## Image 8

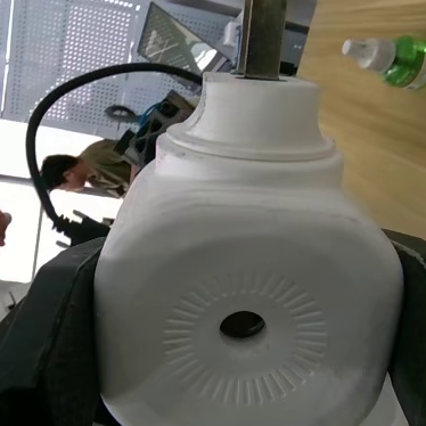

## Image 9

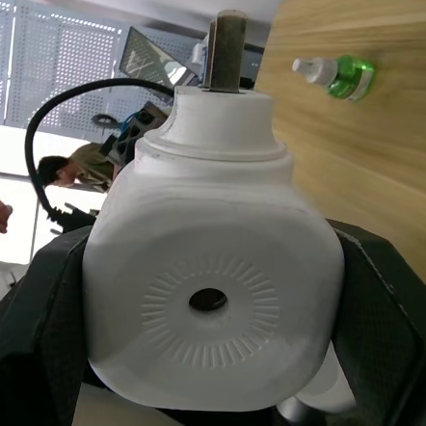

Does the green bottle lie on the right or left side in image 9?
Right.
